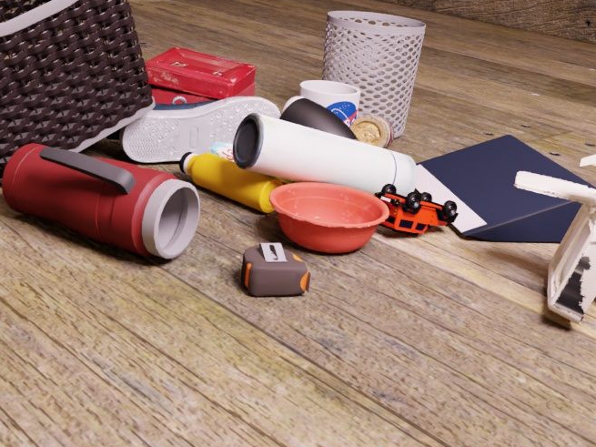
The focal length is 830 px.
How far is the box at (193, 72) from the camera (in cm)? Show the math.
Edge pixels: (147, 76), (255, 71)
Actual size across the view: about 17.3 cm
Size in the image = sqrt((255 - 147)^2 + (76 - 71)^2) = 108 px
Distance from the camera = focal length * actual size / size in the image = 830 * 17.3 / 108 = 133.0 cm
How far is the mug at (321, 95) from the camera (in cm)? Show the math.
Edge pixels: (290, 98), (357, 115)
Actual size across the view: about 10.4 cm
Size in the image = sqrt((357 - 290)^2 + (115 - 98)^2) = 69 px
Distance from the camera = focal length * actual size / size in the image = 830 * 10.4 / 69 = 125.1 cm
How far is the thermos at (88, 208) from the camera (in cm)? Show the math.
Edge pixels: (6, 164), (197, 227)
Actual size across the view: about 20.3 cm
Size in the image = sqrt((197 - 6)^2 + (227 - 164)^2) = 201 px
Distance from the camera = focal length * actual size / size in the image = 830 * 20.3 / 201 = 83.8 cm
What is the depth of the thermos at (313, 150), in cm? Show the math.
Edge pixels: (234, 137), (415, 182)
Actual size across the view: about 22.1 cm
Size in the image = sqrt((415 - 234)^2 + (182 - 137)^2) = 187 px
Distance from the camera = focal length * actual size / size in the image = 830 * 22.1 / 187 = 98.1 cm
